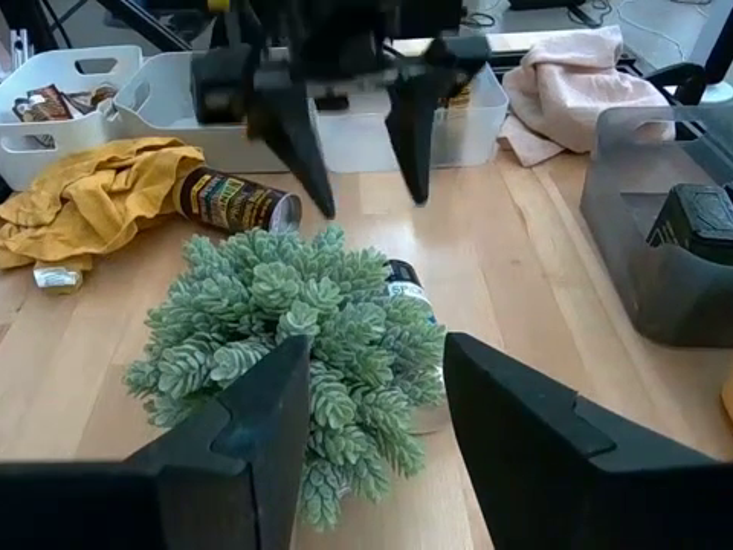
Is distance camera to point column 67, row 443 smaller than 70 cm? yes
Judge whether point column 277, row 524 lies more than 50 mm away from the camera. yes
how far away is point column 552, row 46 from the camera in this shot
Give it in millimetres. 524 mm
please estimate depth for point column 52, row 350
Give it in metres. 0.352 m
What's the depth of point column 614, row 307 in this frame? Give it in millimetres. 382 mm
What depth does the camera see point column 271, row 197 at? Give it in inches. 16.0 in
